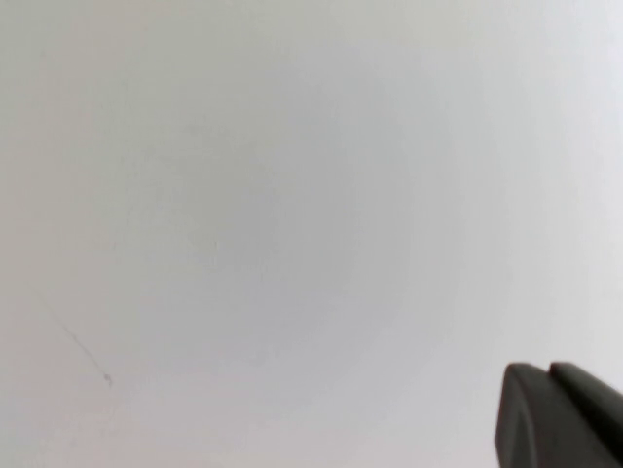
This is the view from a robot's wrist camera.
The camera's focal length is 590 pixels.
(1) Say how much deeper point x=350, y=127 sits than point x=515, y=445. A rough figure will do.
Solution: 31 centimetres
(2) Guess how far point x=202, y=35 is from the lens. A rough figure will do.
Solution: 41 centimetres
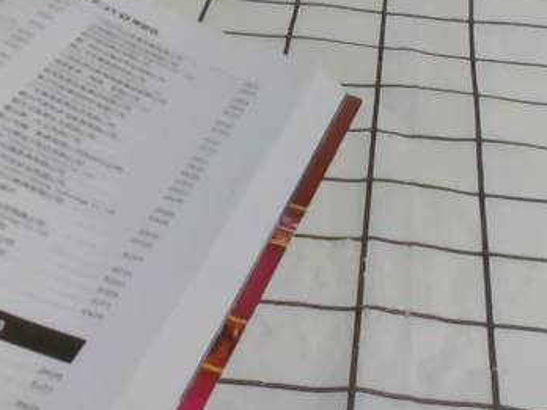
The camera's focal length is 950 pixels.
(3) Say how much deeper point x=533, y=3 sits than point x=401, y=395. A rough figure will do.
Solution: 23 centimetres
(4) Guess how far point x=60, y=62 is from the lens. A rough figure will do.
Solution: 43 centimetres
